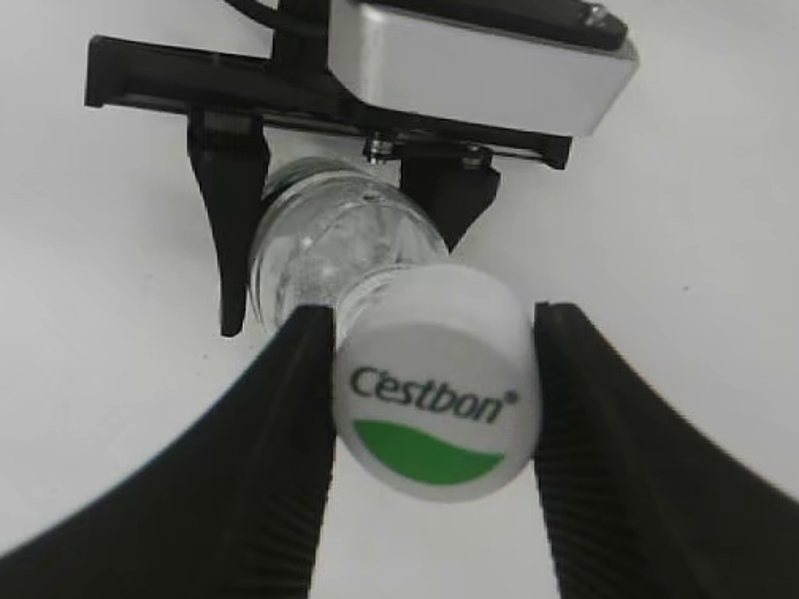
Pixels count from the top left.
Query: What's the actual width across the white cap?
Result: ~1.2 inches
